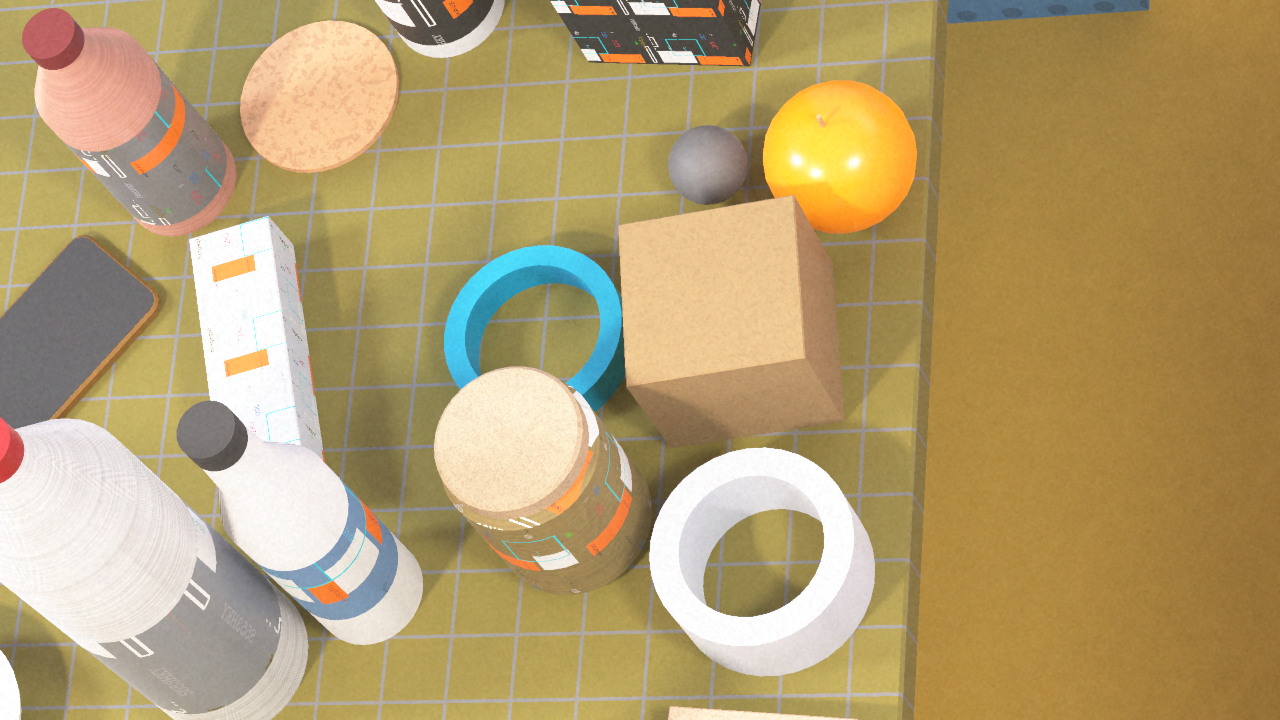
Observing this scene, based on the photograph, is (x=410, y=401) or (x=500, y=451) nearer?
(x=500, y=451)

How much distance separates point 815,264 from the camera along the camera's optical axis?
195.6cm

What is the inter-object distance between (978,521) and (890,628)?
0.693 meters

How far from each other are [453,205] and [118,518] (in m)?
0.367

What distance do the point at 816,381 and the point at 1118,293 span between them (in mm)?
761

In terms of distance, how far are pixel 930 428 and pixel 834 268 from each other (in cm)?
64.8

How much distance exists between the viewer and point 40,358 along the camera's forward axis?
2111 mm

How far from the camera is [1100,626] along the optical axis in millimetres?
2544

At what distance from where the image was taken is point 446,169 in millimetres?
2095

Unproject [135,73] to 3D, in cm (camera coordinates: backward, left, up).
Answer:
(-201.4, 26.9, 15.3)

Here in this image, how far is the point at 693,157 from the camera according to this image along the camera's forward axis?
2005 millimetres

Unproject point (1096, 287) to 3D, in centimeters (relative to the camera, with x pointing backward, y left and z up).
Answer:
(-264.3, -32.0, 5.1)

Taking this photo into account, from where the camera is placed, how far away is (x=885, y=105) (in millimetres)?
1965

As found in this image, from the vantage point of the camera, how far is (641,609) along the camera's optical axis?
1.957 m

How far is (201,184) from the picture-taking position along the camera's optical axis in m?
2.097

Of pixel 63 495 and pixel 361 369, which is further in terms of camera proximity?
pixel 361 369

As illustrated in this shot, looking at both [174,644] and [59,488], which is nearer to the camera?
[59,488]

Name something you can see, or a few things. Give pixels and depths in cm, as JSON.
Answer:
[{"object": "coaster", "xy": [319, 96], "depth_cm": 213.3}]
